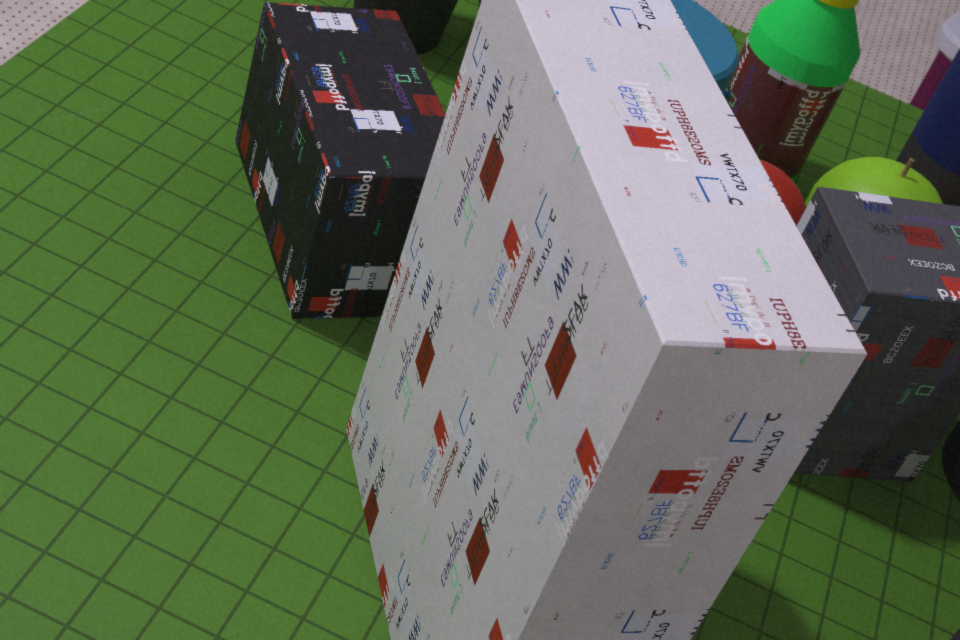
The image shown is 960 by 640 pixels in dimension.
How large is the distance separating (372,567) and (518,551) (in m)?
0.14

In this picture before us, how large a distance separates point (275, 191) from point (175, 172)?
0.201 feet

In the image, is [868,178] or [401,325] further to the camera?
[868,178]

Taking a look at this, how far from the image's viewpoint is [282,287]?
652mm

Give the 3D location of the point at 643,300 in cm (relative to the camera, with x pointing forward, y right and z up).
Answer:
(35.6, 3.9, 0.5)

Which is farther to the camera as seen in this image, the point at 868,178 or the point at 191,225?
the point at 868,178

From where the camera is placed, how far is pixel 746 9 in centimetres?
278.1

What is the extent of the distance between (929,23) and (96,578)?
272.6 centimetres

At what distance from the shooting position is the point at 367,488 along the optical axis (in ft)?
1.87

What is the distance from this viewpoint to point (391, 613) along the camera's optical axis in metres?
0.53

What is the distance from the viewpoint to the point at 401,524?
1.729 feet

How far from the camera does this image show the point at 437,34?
32.31 inches

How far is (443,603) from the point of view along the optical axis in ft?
1.58

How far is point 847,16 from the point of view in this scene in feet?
2.47

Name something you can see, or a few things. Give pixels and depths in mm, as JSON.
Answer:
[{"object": "box", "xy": [336, 151], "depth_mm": 602}]

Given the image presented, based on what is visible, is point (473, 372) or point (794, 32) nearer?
point (473, 372)

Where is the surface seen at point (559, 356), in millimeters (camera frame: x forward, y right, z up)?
(402, 21, -10)

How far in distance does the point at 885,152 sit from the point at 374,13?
0.35 metres
